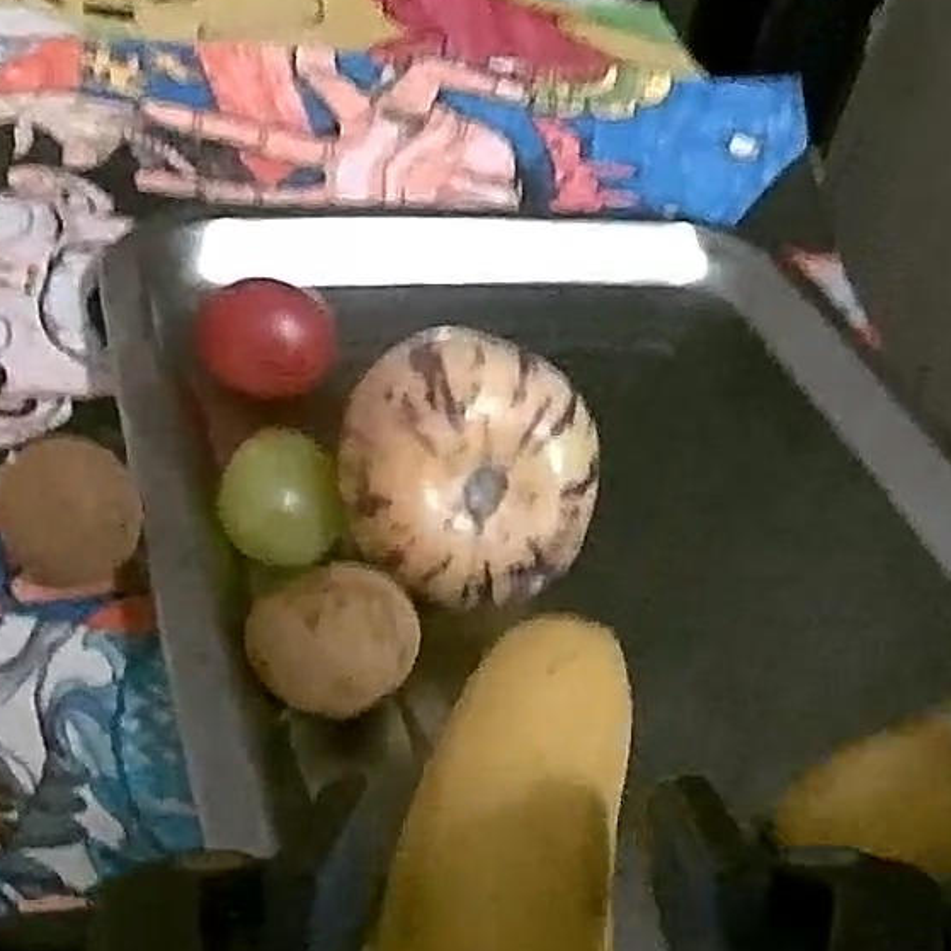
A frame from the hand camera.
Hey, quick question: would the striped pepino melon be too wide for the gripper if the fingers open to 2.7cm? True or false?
True
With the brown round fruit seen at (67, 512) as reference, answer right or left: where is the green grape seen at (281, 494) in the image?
Right
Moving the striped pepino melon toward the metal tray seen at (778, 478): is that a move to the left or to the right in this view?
Right
